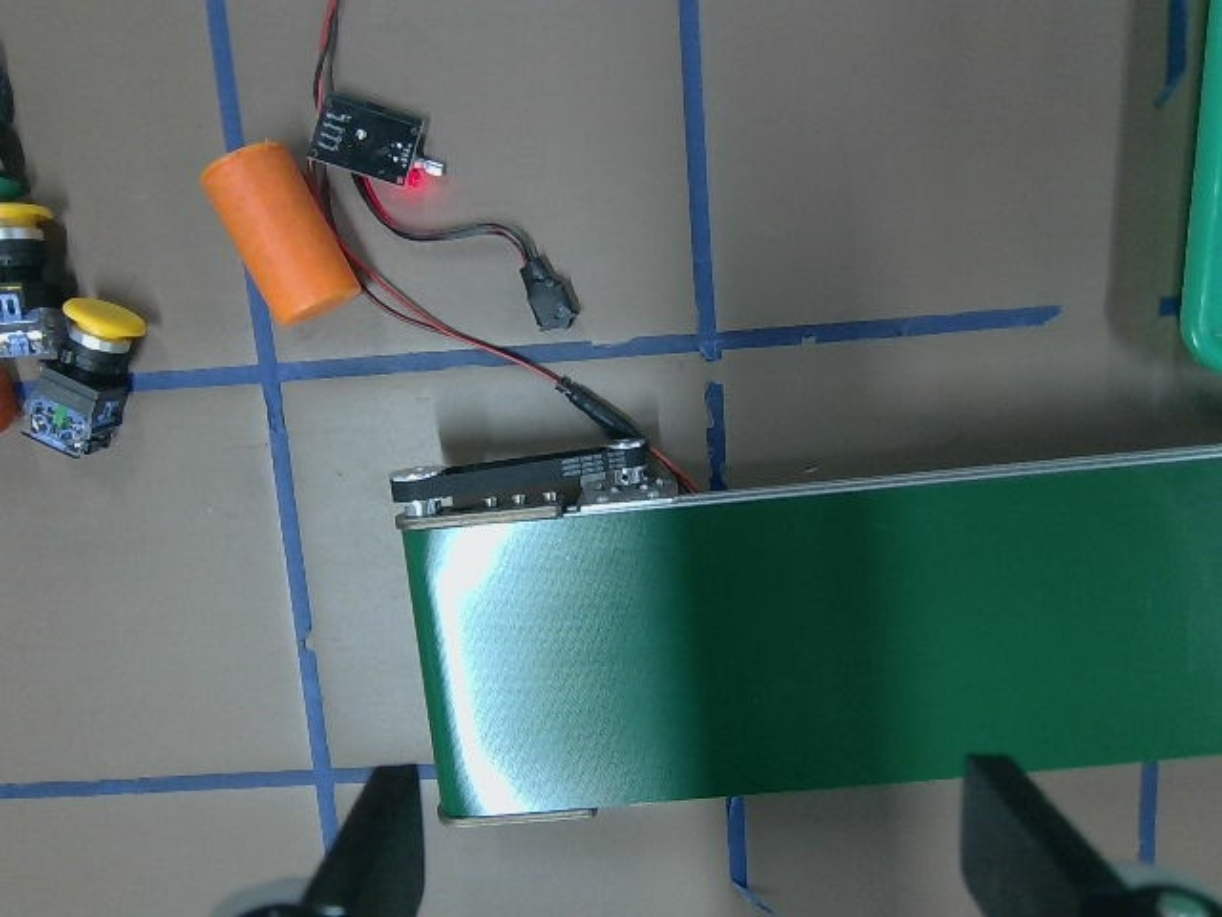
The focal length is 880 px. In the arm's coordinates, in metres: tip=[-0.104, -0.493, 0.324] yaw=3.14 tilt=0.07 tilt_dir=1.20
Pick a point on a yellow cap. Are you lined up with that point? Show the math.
Yellow cap: pixel (104, 319)
Where the gripper would land: (654, 464)
Error right in the image ≈ -0.285 m
Error up in the image ≈ 0.081 m
Image right, in the arm's axes = (cos(yaw), sin(yaw)) = (cos(3.14), sin(3.14)) = (-1.000, 0.002)
Image up, in the arm's axes = (-sin(yaw), cos(yaw)) = (-0.002, -1.000)
Move = error right * image right + error up * image up = -0.285 * (-1.000, 0.002) + 0.081 * (-0.002, -1.000) = (0.285, -0.082) m
Target = tip + move = (-0.104, -0.493) + (0.285, -0.082) = (0.181, -0.575) m
Distance to move = sqrt(0.285^2 + (-0.082)^2) = 0.297 m
Lined up (within 0.02 m)? 0.297 >= 0.02, so no
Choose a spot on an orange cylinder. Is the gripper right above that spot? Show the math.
Orange cylinder: pixel (256, 190)
Where the gripper would land: (654, 464)
Error right in the image ≈ -0.197 m
Error up in the image ≈ 0.144 m
Image right, in the arm's axes = (cos(yaw), sin(yaw)) = (cos(3.14), sin(3.14)) = (-1.000, 0.002)
Image up, in the arm's axes = (-sin(yaw), cos(yaw)) = (-0.002, -1.000)
Move = error right * image right + error up * image up = -0.197 * (-1.000, 0.002) + 0.144 * (-0.002, -1.000) = (0.197, -0.144) m
Target = tip + move = (-0.104, -0.493) + (0.197, -0.144) = (0.093, -0.637) m
Distance to move = sqrt(0.197^2 + (-0.144)^2) = 0.244 m
Lined up (within 0.02 m)? 0.244 >= 0.02, so no
